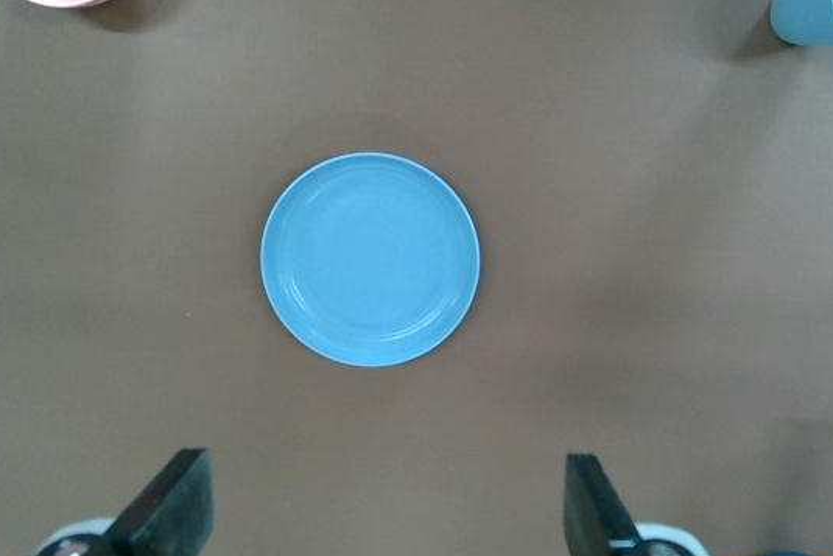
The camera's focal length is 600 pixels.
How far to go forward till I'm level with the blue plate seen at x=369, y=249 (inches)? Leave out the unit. 16.1
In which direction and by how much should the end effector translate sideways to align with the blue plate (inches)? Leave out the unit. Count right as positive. -1.8
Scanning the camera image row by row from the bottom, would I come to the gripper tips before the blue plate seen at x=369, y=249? yes
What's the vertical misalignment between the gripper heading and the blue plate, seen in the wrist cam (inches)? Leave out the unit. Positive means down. -0.4
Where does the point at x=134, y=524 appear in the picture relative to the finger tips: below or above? below
